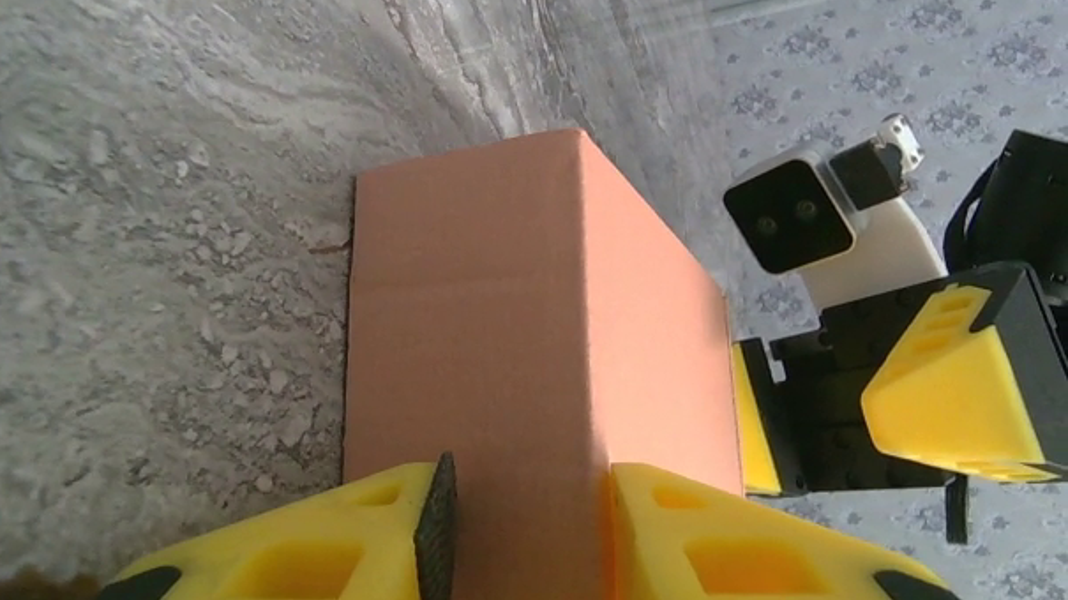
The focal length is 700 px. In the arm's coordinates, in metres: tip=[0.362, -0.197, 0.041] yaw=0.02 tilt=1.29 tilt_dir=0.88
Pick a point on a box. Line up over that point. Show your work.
Box: pixel (503, 309)
Where the gripper would land: (521, 501)
Error right in the picture: about -0.004 m
Error up in the picture: about 0.026 m
Picture right, in the arm's axes = (cos(yaw), sin(yaw)) = (cos(0.02), sin(0.02)) = (1.000, 0.020)
Picture up, in the arm's axes = (-sin(yaw), cos(yaw)) = (-0.020, 1.000)
Move = error right * picture right + error up * picture up = -0.004 * (1.000, 0.020) + 0.026 * (-0.020, 1.000) = (-0.005, 0.026) m
New position = tip + move = (0.362, -0.197) + (-0.005, 0.026) = (0.357, -0.171) m
Length of the move = sqrt((-0.005)^2 + 0.026^2) = 0.026 m
Lined up already (within 0.02 m)? 0.026 >= 0.02, so no
